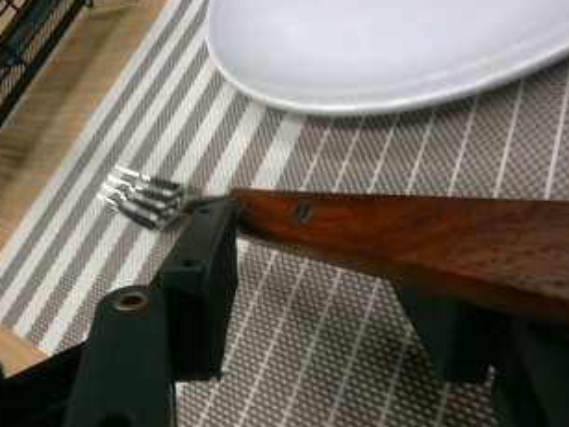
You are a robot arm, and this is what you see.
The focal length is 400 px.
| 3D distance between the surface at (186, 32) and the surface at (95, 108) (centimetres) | 7.4 |
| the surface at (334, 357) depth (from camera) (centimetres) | 11.8 |
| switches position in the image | Can't see any switches |
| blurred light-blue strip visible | No |
